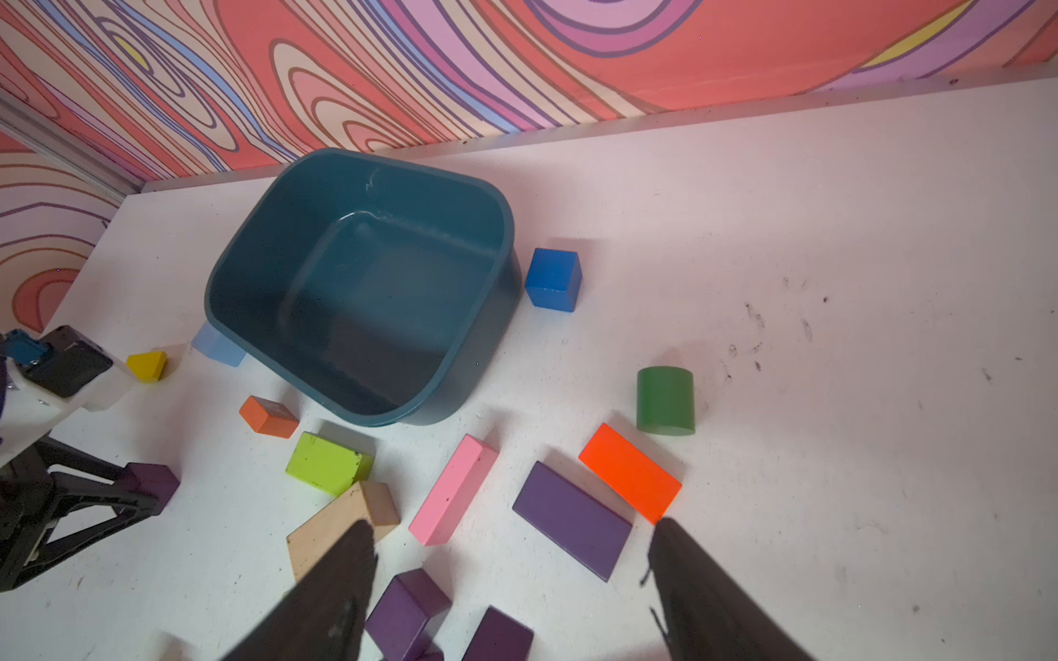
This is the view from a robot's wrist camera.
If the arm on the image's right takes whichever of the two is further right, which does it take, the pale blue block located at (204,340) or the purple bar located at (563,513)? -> The purple bar.
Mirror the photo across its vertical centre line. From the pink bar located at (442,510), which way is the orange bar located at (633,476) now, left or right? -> Left.
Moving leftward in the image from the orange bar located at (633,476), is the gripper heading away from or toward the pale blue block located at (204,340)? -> Toward.
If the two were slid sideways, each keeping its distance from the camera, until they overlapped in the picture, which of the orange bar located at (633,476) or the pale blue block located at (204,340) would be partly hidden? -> The pale blue block.
